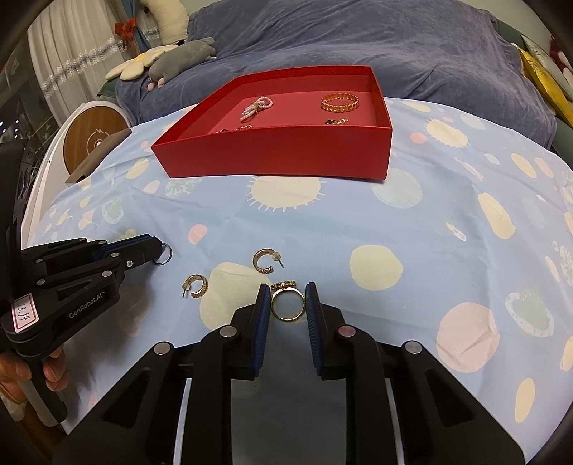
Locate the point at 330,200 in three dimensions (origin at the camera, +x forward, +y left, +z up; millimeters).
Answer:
(168, -34, 24)

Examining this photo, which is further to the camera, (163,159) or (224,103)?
(224,103)

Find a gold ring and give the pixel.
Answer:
[287,307]

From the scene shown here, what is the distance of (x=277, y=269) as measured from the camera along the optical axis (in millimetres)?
140

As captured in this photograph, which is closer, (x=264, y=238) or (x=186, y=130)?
(x=264, y=238)

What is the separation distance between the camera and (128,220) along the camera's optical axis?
0.20 m

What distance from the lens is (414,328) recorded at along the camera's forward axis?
0.331ft

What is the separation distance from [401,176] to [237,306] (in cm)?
16.9

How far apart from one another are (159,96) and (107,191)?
91.7cm

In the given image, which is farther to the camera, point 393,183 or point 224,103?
point 224,103

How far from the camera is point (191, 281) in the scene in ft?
0.47

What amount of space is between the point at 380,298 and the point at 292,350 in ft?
0.19

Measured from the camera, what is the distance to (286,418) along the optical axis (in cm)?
8.4

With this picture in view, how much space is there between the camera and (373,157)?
0.501 ft

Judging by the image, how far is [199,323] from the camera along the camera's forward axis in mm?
124

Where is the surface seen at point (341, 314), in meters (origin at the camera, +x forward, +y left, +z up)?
(0.090, -0.024, -0.036)

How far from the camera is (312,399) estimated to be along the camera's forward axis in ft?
0.29

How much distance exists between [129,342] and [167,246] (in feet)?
0.29
